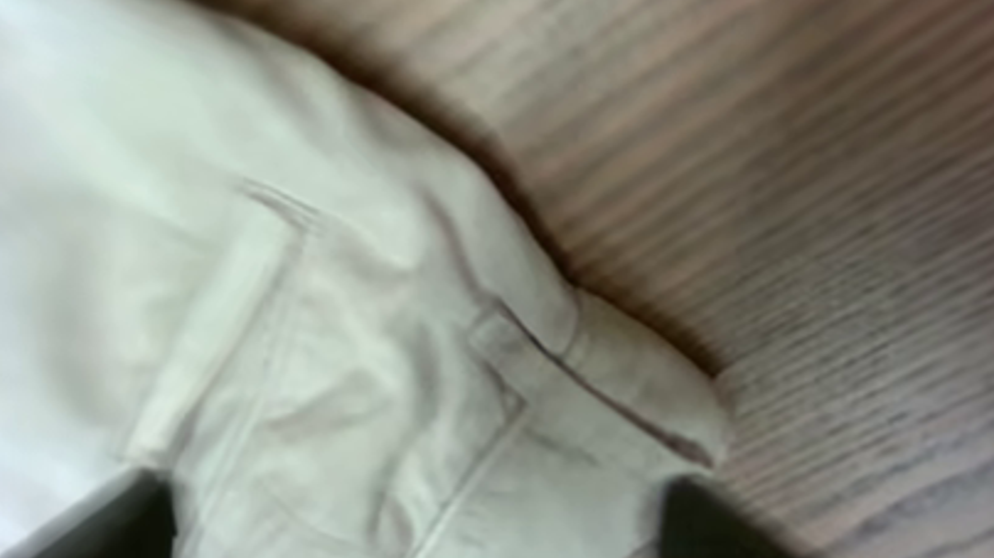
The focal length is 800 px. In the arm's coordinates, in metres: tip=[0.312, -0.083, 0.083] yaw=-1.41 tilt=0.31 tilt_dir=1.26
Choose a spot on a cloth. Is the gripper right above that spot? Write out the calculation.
Cloth: at (57, 249)
Going straight down, the gripper lands at: (519, 286)
Gap right in the picture ≈ -0.116 m
Gap up in the picture ≈ -0.003 m
Picture right, in the arm's axes = (cos(yaw), sin(yaw)) = (cos(-1.41), sin(-1.41)) = (0.160, -0.987)
Picture up, in the arm's axes = (-sin(yaw), cos(yaw)) = (0.987, 0.160)
Move = gap right × picture right + gap up × picture up = -0.116 × (0.160, -0.987) + (-0.003) × (0.987, 0.160) = (-0.022, 0.114) m
Goal = tip + move = (0.312, -0.083) + (-0.022, 0.114) = (0.290, 0.031) m
Length of the move = √((-0.022)² + 0.114²) = 0.116 m
Lined up (within 0.02 m)? 0.116 ≥ 0.02, so no
